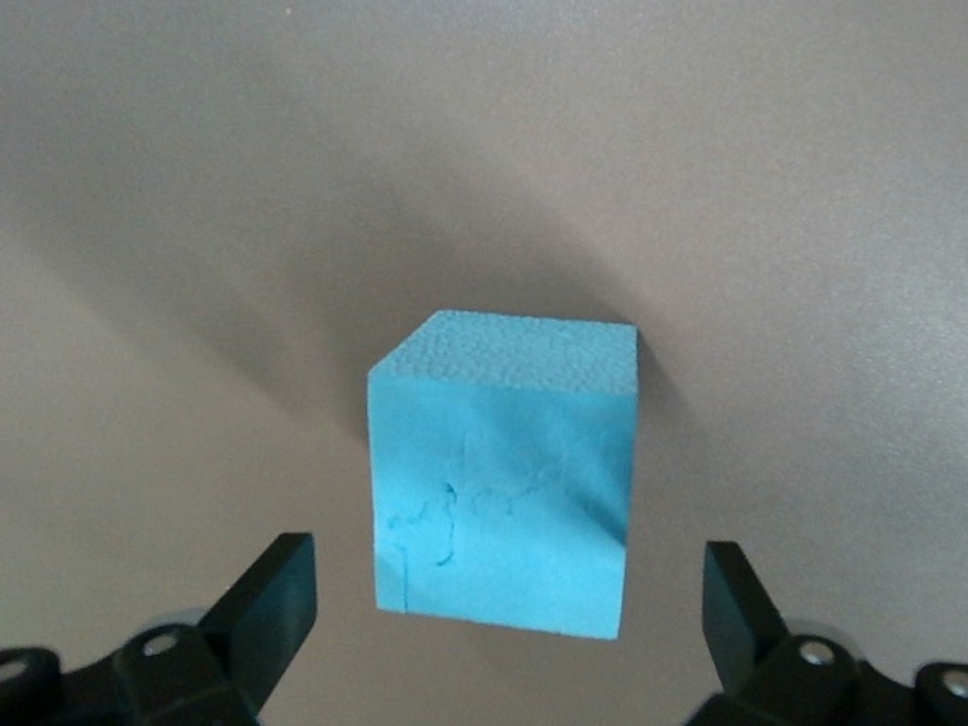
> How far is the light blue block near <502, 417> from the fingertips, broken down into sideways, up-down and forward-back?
left 0.000 metres / up 0.044 metres / back 0.019 metres
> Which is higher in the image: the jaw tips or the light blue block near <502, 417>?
the light blue block near <502, 417>
